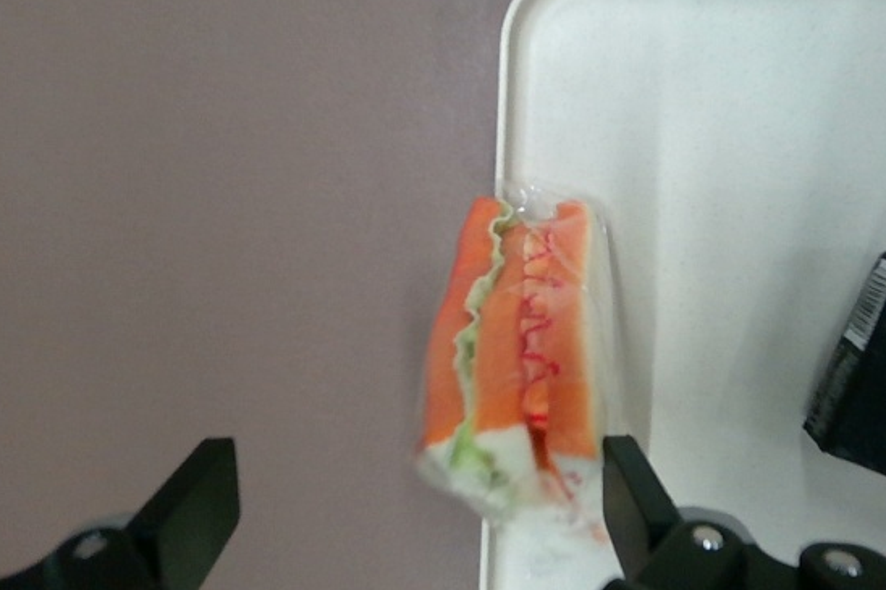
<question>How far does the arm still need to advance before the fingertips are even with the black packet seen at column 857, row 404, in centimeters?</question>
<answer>About 5.6 cm, forward only.</answer>
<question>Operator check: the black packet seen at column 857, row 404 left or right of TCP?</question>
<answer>Right, I think.</answer>
